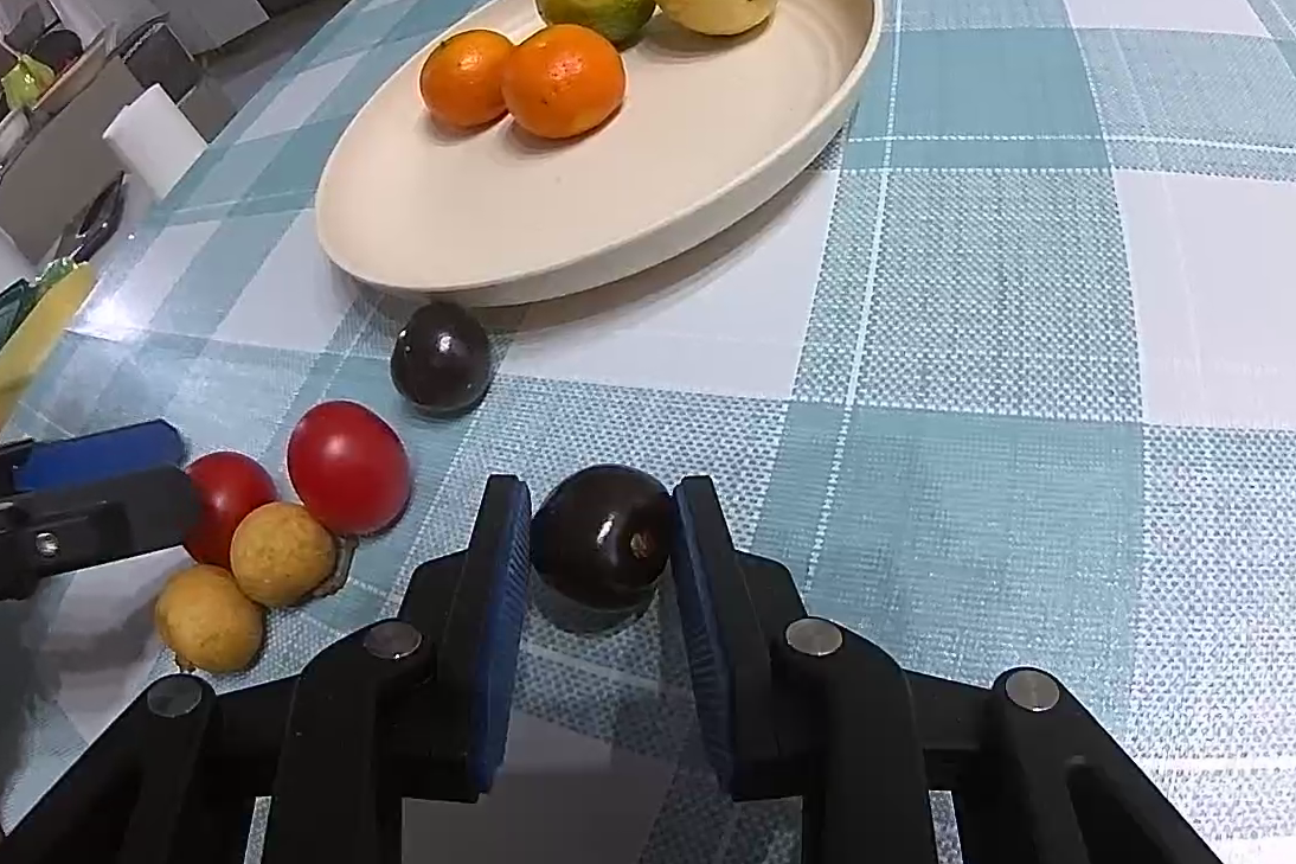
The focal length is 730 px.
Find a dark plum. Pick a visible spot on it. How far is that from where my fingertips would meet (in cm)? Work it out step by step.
Where the fingertips would meet: at (602, 525), depth ≈ 12.9 cm
Dark plum: at (442, 359), depth ≈ 16.9 cm
Forward = object depth − fingertip depth = 16.9 − 12.9 = 4.0 cm
Right of the fingertips ≈ -3.7 cm
Down from the fingertips ≈ -2.8 cm
Distance = √(forward² + right² + down²) = √(4.0² + (-3.7)² + (-2.8)²) = 6.1 cm
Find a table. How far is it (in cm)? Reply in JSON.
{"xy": [1156, 241], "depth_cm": 13.0}
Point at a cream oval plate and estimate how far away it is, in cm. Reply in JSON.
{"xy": [446, 229], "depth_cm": 23.3}
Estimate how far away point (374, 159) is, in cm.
26.4
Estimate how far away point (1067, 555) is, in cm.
10.3
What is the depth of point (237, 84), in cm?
241.6
